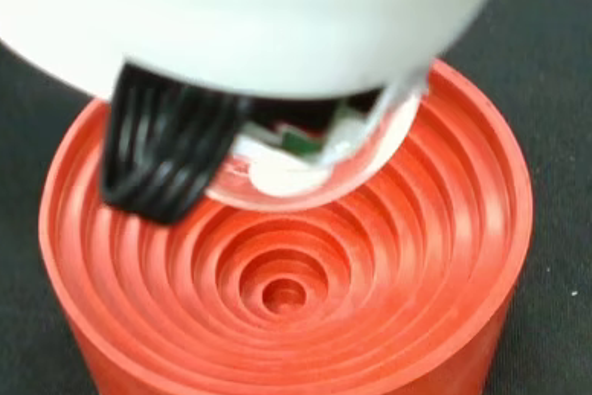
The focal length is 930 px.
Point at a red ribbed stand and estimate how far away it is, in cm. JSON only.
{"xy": [289, 362], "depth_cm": 17.4}
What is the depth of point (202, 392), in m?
0.158
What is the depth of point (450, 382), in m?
0.168
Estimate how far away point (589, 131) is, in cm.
24.3
